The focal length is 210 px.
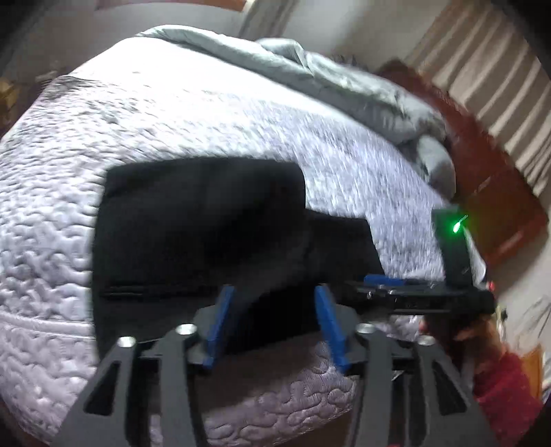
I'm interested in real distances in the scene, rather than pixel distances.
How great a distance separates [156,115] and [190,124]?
79 mm

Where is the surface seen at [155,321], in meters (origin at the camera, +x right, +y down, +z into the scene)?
(-0.100, 0.073, 0.145)

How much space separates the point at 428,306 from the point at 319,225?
0.191m

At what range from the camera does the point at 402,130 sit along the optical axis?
810 mm

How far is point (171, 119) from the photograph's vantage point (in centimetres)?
32.8

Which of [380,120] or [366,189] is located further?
[380,120]

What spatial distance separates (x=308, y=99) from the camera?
0.797 m

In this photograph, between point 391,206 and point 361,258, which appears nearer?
point 361,258

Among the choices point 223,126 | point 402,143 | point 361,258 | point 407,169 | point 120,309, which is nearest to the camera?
point 120,309

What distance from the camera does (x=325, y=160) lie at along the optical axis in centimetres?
44.7

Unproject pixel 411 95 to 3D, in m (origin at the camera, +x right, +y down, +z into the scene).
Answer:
(0.847, -0.863, 0.901)

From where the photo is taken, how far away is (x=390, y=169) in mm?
628

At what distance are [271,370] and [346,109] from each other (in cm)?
105.2

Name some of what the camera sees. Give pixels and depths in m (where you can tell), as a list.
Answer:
- crumpled grey duvet (362, 89): 0.771 m
- pants (206, 234)

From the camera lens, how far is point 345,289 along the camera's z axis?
0.214 meters

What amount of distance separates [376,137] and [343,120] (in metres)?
0.191

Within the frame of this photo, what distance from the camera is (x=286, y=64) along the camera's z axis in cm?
77.9

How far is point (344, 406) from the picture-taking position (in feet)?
0.581
